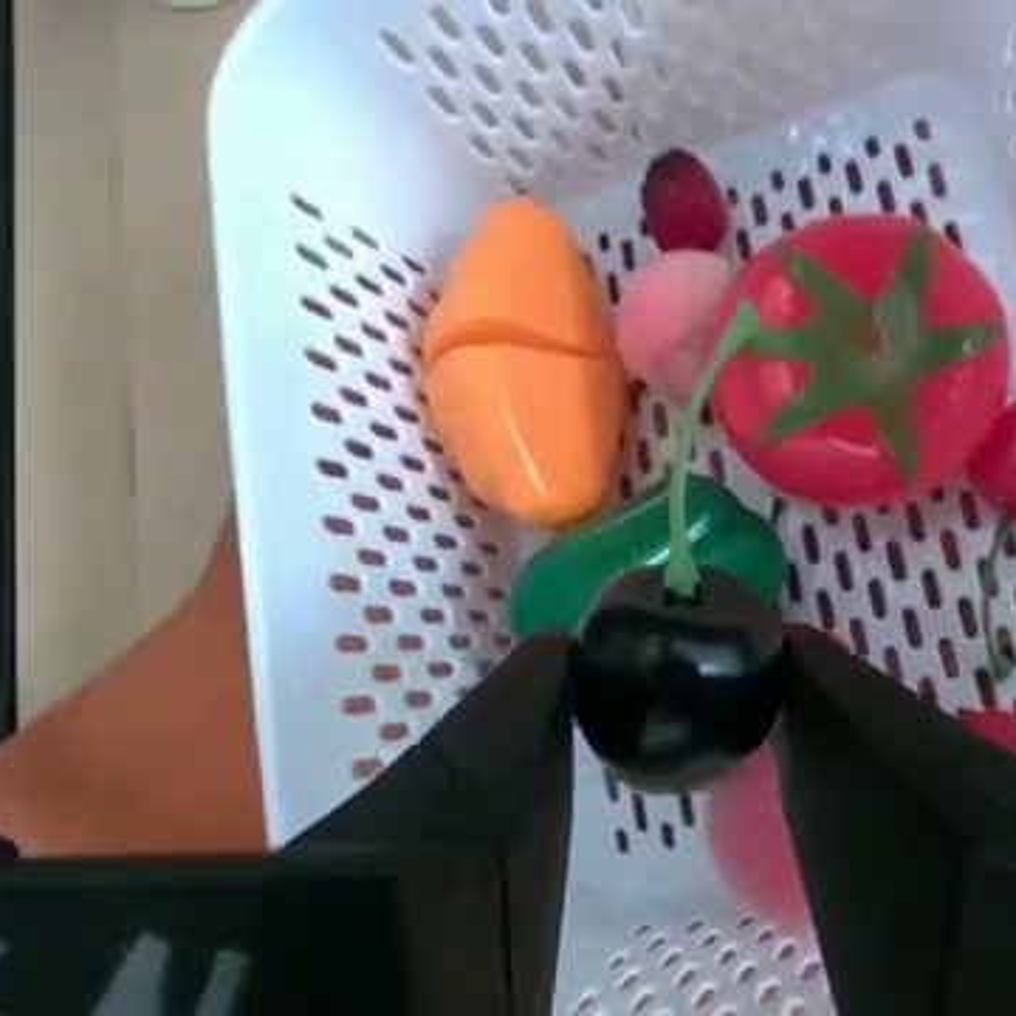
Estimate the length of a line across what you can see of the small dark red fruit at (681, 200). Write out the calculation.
Actual size ≈ 1.8 cm
Edges: (642, 200), (723, 200)
Size in the image = 723 - 642 = 81 px
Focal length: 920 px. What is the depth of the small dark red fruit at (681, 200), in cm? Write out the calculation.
Depth = focal length · actual size / size in the image = 920 · 1.8 / 81 = 20.4 cm
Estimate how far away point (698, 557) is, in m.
0.176
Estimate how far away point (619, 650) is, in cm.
9.5
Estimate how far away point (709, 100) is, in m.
0.205
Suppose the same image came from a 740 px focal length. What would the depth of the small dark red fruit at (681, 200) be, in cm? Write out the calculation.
Depth = focal length · actual size / size in the image = 740 · 1.8 / 81 = 16.4 cm
